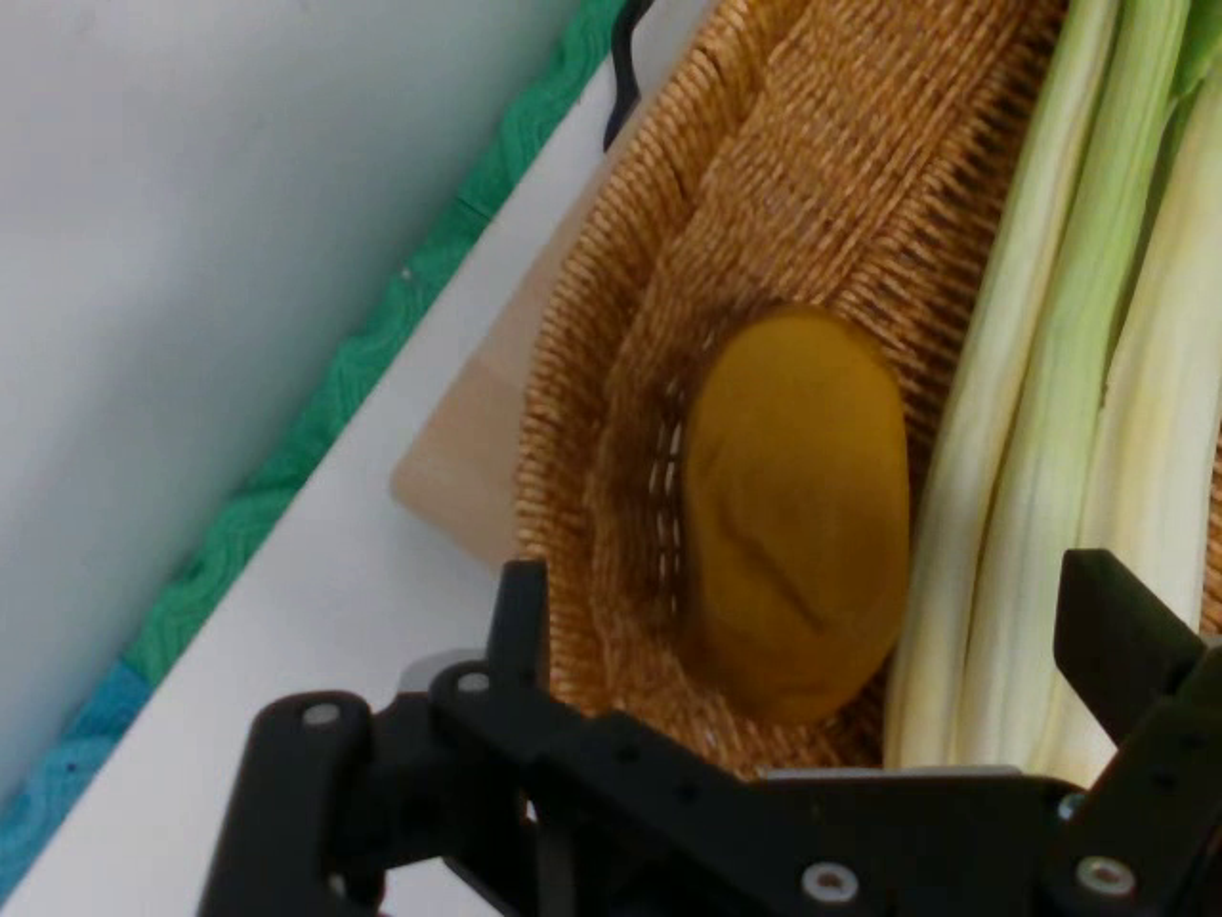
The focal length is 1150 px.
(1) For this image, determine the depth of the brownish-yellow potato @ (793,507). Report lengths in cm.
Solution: 23.7
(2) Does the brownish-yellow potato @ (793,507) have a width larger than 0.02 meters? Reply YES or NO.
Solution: YES.
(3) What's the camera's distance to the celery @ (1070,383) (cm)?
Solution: 24.6
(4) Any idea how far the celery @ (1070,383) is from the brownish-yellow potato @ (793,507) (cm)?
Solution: 6.5
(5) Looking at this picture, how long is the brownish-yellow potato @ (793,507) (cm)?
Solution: 9.1
